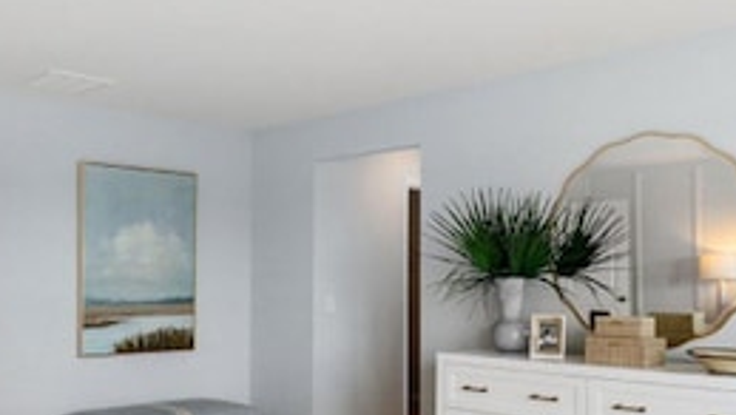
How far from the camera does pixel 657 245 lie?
4.25 meters

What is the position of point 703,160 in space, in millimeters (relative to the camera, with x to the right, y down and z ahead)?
(1470, -196, 4137)

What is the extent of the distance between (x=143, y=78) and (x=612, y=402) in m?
2.84

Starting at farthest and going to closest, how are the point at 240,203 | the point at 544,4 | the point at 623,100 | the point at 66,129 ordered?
1. the point at 240,203
2. the point at 66,129
3. the point at 623,100
4. the point at 544,4

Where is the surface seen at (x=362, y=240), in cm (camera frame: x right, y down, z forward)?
(-6, 24, 616)

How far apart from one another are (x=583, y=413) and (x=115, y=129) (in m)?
3.31

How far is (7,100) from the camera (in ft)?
16.0

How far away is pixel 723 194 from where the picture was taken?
13.4ft

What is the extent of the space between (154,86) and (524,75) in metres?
2.01

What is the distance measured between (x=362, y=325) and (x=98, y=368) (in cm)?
189

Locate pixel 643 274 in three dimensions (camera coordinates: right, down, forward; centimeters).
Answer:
(127, 33, 427)

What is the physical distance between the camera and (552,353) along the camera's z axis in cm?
416

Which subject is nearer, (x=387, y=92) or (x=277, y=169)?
(x=387, y=92)

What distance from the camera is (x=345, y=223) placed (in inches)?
238

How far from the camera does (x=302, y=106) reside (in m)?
5.43

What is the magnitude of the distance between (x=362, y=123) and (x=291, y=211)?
0.84 meters

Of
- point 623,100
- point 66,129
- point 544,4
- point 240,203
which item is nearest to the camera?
point 544,4

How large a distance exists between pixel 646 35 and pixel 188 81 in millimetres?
2283

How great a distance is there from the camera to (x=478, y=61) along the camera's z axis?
447 centimetres

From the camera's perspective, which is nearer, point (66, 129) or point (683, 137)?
point (683, 137)

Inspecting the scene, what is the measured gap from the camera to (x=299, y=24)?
3.74 meters

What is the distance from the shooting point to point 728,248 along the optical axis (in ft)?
13.3

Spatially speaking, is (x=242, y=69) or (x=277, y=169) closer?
(x=242, y=69)
